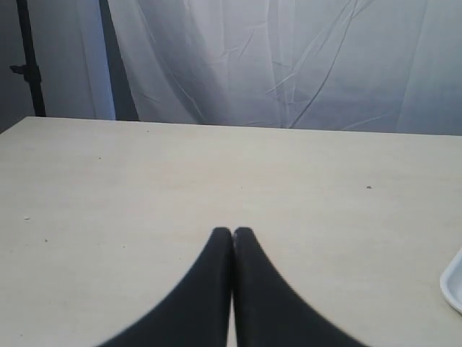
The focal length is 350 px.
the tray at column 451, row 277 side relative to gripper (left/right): Right
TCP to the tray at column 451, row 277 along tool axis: 19 centimetres
